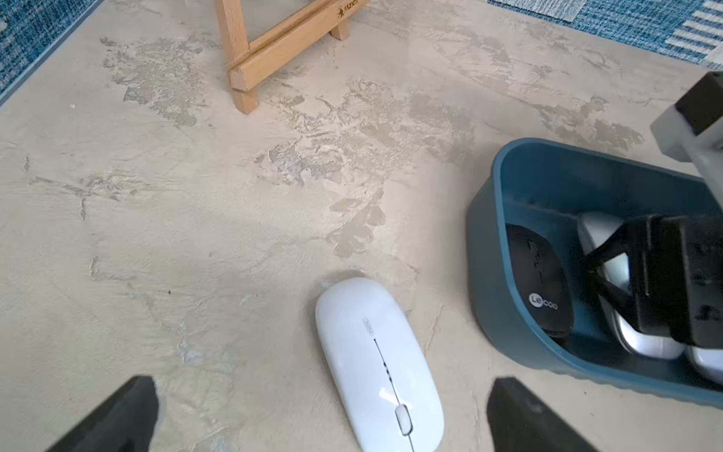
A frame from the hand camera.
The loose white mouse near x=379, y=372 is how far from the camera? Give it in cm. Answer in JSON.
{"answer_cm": 21.9}

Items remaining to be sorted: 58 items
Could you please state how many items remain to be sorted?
There are 58 items remaining to be sorted.

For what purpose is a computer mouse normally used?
A computer mouse is normally used to move a pointer and select items on a computer screen.

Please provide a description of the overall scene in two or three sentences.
A white computer mouse lies on a mottled beige surface, with a blue bin to its right containing a black mouse and other white, mouse-like objects. A dark mechanical gripper reaches into the bin from the right, while two blurred dark fingers appear at the bottom edge. Part of a wooden stand and some blue patterned material are visible towards the top.

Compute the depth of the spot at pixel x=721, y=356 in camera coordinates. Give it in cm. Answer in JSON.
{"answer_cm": 29.2}

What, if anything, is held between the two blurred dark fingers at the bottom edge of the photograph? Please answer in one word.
Nothing

